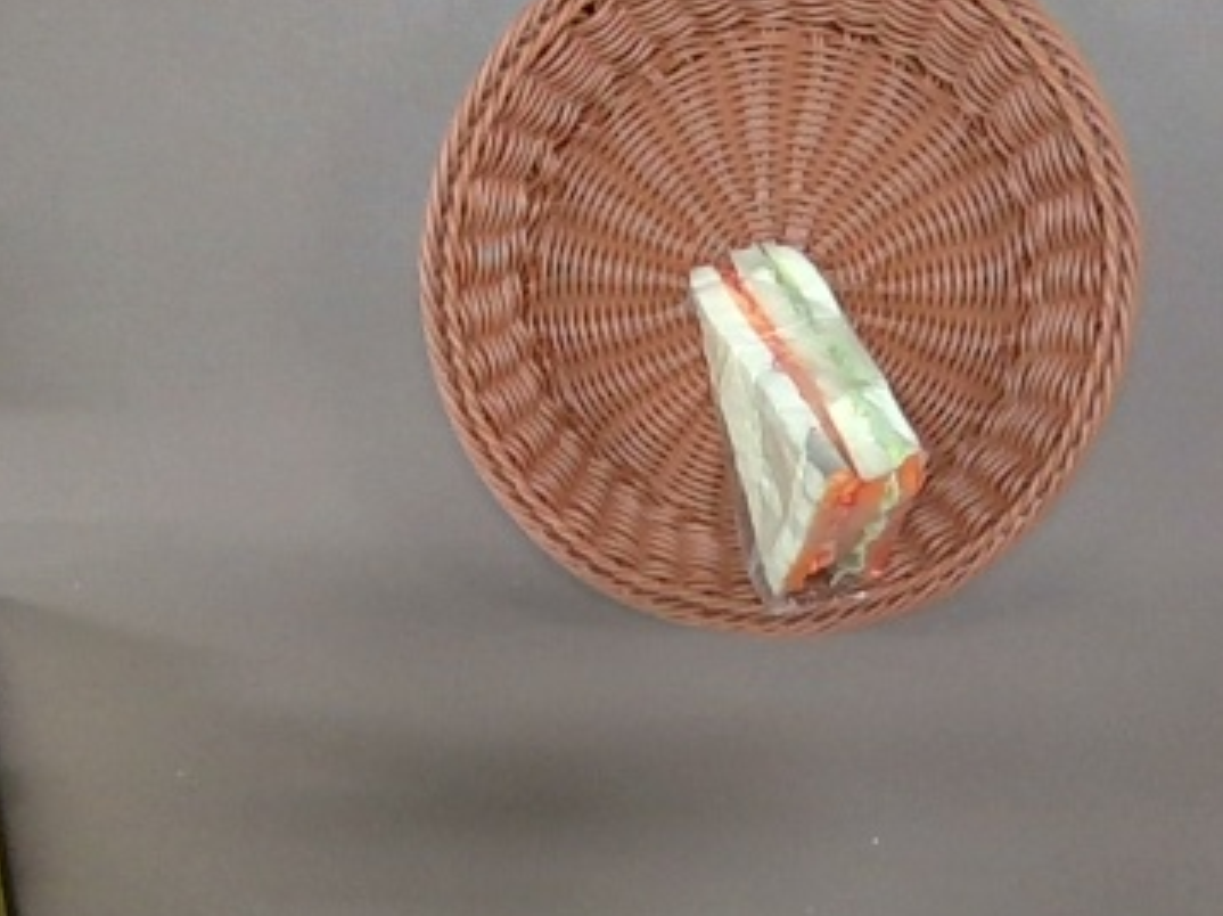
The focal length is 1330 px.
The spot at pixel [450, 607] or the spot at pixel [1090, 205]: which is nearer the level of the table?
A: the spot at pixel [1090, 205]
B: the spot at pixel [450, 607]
B
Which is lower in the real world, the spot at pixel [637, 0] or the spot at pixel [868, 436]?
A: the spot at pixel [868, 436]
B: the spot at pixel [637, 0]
B
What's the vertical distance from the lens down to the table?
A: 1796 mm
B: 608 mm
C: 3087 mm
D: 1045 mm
B
